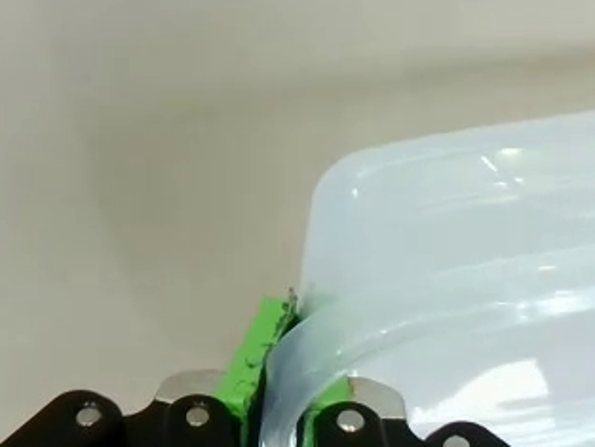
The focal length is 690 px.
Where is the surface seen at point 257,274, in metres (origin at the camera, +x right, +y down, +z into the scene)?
(-0.016, 0.021, 0.280)

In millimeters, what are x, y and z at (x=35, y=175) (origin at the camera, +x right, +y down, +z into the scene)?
(-101, -17, 251)

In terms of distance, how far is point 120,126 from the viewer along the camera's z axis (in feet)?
0.80

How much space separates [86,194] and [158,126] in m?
0.04

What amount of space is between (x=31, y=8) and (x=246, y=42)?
0.08 metres

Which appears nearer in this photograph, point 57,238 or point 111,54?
point 111,54

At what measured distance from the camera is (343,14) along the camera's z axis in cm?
22.9

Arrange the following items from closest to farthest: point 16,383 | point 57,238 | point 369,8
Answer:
point 369,8, point 57,238, point 16,383

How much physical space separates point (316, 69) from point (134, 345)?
0.14 metres

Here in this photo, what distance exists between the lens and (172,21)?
226mm

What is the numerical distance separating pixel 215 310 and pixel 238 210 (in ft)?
0.16

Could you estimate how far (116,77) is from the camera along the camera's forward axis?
23.5 centimetres

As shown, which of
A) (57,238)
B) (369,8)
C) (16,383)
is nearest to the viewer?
(369,8)

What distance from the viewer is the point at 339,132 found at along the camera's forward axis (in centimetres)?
25.1

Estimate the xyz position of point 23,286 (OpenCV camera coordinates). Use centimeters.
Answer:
(-11.6, 2.8, 27.7)

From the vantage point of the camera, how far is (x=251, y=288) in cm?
28.3

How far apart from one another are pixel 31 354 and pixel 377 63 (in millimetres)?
198

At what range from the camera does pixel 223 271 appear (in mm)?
278

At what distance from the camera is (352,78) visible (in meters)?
0.24

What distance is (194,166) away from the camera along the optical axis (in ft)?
0.83

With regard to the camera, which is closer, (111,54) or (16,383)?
(111,54)

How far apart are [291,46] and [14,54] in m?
0.10

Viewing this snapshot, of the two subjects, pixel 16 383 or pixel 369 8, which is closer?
pixel 369 8
